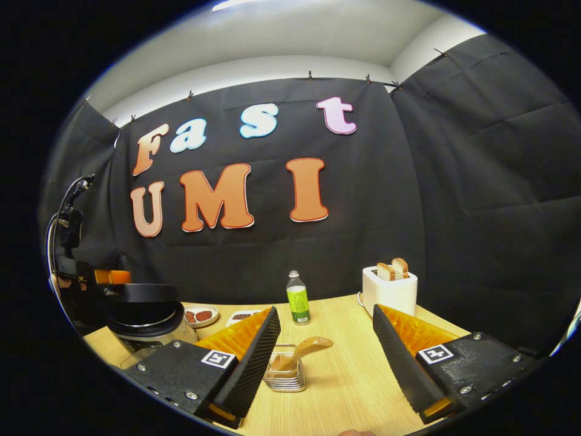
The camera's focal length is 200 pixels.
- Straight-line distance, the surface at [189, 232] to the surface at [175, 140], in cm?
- Just about 57.9 cm.
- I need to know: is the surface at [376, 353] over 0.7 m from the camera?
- No
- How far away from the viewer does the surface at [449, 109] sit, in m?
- Approximately 0.527 m.
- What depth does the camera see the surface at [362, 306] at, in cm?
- The depth is 59.9 cm.
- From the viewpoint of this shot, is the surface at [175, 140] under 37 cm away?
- No
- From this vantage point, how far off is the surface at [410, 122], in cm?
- Around 79.9 cm.
